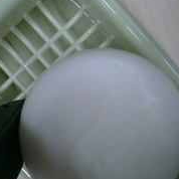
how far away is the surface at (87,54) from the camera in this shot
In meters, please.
0.073 meters
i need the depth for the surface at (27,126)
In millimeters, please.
74 millimeters
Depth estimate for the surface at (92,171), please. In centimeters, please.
7.0 centimeters
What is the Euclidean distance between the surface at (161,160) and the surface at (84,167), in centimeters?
2.5 centimeters
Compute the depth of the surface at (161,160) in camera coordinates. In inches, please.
2.8 inches
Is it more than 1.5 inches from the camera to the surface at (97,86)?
yes
